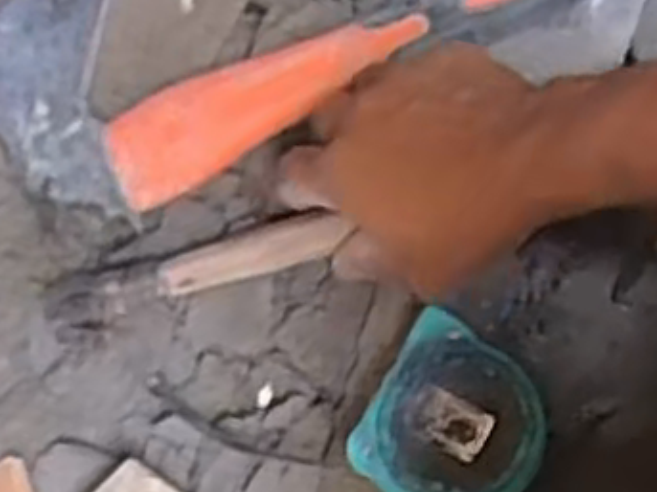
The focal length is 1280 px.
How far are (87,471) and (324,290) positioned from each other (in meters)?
0.14

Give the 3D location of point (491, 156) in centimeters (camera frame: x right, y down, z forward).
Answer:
(6.3, -3.5, 49.4)

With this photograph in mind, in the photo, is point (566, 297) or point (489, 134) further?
point (566, 297)

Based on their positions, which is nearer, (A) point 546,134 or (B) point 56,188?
(A) point 546,134

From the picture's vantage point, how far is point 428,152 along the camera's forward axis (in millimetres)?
510

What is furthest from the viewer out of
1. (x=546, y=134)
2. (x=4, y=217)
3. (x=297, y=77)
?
(x=4, y=217)

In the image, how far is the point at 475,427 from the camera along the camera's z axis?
21.01 inches

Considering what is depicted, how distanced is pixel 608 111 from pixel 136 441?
298 mm

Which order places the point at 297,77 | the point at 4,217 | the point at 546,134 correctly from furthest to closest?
the point at 4,217
the point at 297,77
the point at 546,134

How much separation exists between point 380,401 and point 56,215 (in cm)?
19.3

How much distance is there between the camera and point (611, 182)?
468 mm

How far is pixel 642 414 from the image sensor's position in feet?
2.03

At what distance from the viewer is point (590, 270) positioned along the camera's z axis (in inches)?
25.03

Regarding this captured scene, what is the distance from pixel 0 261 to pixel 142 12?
14.5 cm

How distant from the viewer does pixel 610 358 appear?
0.62 meters

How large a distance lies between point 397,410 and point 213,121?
0.17 meters

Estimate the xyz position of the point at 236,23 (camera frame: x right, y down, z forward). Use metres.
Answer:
(-0.044, -0.109, 0.649)

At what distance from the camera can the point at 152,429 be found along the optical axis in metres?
0.63

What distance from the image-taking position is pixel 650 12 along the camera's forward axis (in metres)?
0.66

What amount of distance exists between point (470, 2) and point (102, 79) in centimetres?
19.1

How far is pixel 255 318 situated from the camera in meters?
0.63

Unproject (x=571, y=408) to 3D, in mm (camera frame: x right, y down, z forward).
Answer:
(118, 79, 611)

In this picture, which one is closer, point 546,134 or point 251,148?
point 546,134
